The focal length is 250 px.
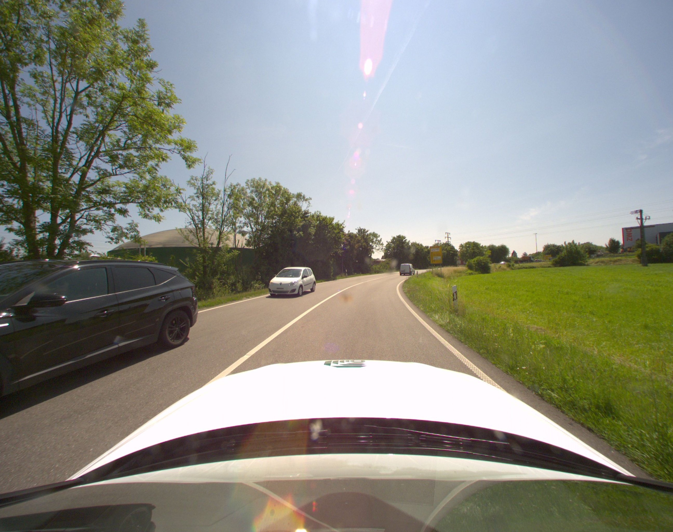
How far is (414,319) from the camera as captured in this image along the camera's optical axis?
6997 millimetres

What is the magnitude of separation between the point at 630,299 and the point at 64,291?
23.5 m

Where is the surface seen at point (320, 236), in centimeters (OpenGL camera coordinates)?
(-223, 294, -2690)

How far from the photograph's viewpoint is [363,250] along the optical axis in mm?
43717

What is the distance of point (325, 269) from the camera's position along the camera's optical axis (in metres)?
29.9

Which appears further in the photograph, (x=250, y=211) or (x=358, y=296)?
(x=250, y=211)

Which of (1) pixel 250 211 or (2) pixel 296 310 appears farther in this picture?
(1) pixel 250 211

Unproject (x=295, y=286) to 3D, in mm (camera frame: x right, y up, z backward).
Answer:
(-2254, -1062, -12530)

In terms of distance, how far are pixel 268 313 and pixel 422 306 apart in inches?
217

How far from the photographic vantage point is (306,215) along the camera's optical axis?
975 inches

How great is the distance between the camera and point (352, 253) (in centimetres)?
3975

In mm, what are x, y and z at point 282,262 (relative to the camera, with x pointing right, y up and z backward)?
(-5059, 140, -21669)

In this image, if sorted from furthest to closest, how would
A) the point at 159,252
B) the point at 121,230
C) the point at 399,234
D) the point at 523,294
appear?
the point at 399,234 → the point at 159,252 → the point at 523,294 → the point at 121,230

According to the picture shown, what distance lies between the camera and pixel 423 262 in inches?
2921

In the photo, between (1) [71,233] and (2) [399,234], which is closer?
(1) [71,233]

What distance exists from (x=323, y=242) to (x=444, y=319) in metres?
21.9

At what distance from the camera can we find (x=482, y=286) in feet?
88.7

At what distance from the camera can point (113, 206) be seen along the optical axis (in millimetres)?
8231

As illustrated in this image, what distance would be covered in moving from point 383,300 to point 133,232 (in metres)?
10.3

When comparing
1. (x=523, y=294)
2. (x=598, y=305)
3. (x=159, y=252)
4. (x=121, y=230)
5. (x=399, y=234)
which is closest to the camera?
(x=121, y=230)

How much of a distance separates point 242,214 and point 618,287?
29.9 metres

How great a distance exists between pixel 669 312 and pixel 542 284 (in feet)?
54.6

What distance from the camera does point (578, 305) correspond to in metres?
12.6
